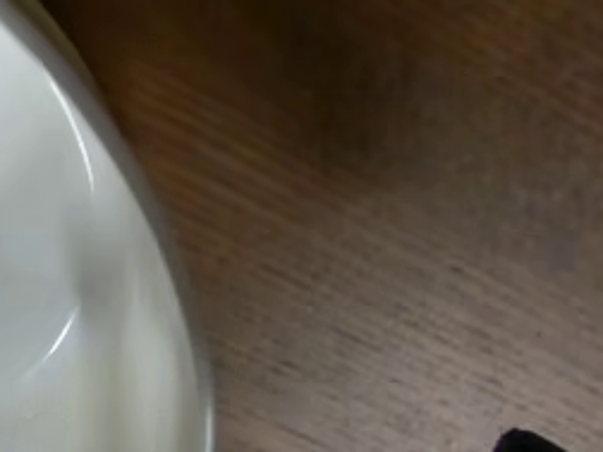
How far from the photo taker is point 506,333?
132 mm

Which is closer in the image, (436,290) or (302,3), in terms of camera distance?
(302,3)

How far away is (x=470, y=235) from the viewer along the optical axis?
12.3cm

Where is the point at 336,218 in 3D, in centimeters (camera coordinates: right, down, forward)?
(0.5, -0.1, 11.9)

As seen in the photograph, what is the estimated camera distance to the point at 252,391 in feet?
0.436

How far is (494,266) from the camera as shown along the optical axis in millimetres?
126

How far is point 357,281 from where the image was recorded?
0.410 feet

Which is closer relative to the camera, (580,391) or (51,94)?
(51,94)

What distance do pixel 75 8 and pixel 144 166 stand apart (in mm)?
25

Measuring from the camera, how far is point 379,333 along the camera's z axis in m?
0.130

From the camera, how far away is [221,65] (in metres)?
0.106

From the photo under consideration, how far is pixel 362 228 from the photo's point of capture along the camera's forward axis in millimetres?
121

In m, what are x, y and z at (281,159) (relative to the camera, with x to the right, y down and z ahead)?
(-0.003, -0.010, 0.114)

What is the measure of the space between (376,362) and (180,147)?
50 millimetres

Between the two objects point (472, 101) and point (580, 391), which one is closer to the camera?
point (472, 101)

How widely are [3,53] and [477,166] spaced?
0.069 metres

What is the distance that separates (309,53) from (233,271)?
1.41 inches

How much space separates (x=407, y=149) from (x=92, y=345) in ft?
0.183

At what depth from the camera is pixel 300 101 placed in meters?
0.110

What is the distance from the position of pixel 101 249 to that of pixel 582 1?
0.241ft

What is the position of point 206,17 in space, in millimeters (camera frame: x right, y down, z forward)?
(-13, -28, 103)
